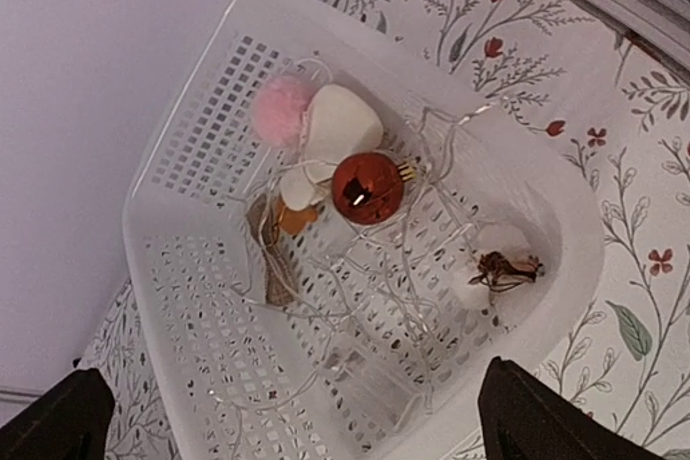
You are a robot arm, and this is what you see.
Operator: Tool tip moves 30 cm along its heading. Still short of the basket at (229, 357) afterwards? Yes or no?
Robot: no
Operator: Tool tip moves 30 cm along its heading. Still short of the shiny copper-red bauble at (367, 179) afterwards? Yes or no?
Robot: no
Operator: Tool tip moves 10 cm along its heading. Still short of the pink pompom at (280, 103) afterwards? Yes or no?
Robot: yes
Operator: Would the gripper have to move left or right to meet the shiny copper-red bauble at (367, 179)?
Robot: right
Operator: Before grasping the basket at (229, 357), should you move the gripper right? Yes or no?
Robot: no
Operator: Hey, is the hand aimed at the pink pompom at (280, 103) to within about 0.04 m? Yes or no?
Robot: yes
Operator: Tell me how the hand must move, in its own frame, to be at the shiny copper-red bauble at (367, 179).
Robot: 4.9 cm to the right / 4.0 cm down / 18.6 cm forward
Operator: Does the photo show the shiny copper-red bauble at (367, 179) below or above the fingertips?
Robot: above
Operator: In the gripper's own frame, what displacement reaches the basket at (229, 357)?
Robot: 4.4 cm to the left / 17.8 cm down / 16.5 cm forward
